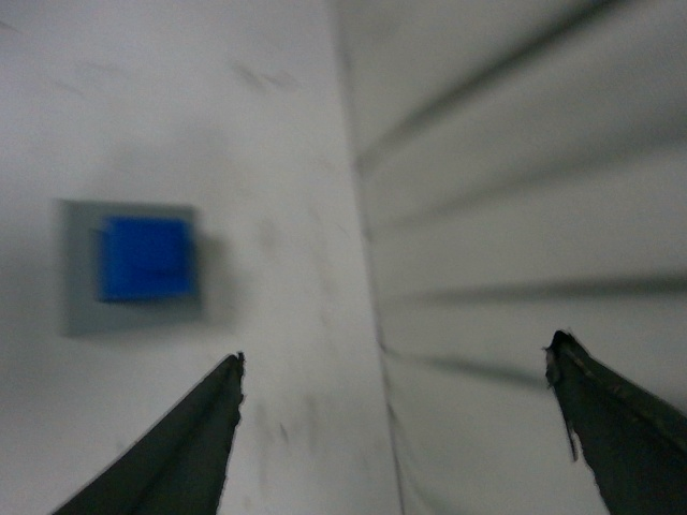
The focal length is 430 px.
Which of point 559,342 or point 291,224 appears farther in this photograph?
point 291,224

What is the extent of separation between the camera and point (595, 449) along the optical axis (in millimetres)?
85

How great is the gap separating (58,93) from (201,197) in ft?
0.46

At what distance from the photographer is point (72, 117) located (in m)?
0.36

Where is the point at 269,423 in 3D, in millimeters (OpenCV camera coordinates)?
(-72, 156, 414)

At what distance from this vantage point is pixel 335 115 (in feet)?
1.73

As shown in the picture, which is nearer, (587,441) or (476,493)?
(587,441)

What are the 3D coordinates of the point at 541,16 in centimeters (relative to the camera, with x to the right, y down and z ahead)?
(12.4, -15.5, 26.6)

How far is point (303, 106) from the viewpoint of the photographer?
502mm

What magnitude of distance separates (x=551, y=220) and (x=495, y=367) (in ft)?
0.43

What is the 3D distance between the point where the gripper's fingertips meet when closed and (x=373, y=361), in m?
0.41

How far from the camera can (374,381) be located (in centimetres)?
49.1

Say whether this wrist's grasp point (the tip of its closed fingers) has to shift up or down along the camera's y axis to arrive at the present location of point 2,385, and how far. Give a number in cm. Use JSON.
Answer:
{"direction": "down", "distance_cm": 6.7}

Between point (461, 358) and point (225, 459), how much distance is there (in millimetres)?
312

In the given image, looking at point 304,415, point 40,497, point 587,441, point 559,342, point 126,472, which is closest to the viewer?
point 126,472

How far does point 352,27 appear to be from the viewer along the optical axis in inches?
18.61

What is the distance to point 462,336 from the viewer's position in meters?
0.36

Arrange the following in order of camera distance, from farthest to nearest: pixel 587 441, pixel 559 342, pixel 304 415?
pixel 304 415 > pixel 559 342 > pixel 587 441

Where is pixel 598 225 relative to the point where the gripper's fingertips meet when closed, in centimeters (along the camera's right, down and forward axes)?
(13.8, -4.4, 14.3)

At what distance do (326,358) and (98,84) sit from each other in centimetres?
34.1

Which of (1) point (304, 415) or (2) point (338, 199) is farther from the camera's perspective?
(2) point (338, 199)

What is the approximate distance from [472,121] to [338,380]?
0.29 meters

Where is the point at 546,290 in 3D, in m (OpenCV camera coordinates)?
(0.135, 0.018, 0.284)

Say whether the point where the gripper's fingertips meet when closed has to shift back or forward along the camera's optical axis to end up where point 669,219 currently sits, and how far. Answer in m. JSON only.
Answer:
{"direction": "forward", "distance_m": 0.111}

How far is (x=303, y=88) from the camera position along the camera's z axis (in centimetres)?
50.7

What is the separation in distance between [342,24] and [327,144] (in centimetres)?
13.8

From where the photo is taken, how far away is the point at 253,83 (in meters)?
0.47
